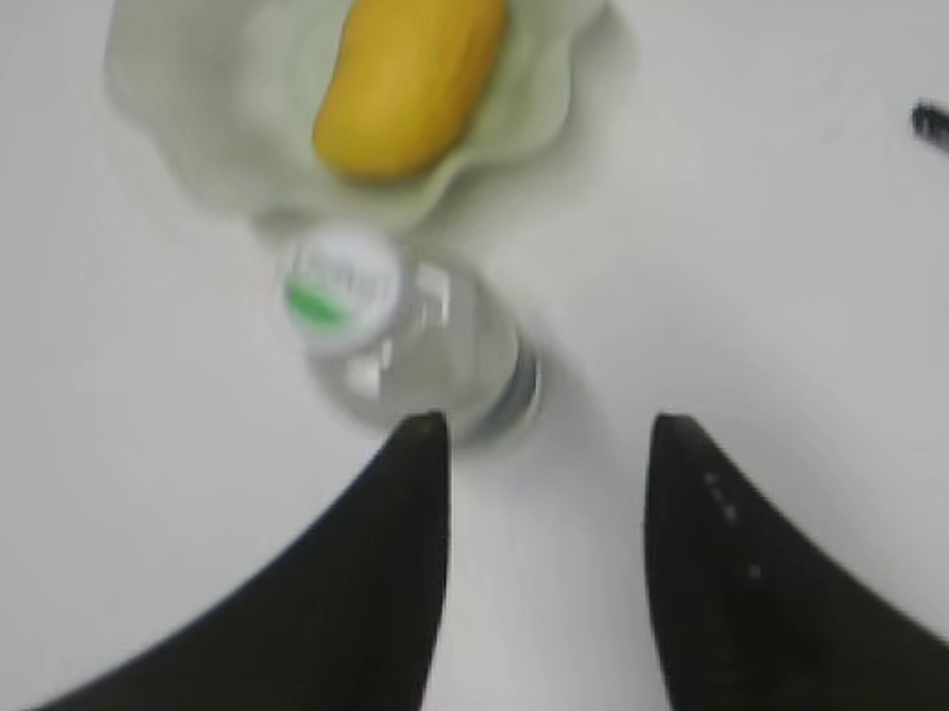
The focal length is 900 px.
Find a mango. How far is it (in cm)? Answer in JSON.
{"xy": [423, 30], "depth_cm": 36.3}
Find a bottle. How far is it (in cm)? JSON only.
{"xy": [406, 335], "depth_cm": 22.5}
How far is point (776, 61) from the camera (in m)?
0.399
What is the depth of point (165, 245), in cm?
40.5
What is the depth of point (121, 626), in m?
0.350
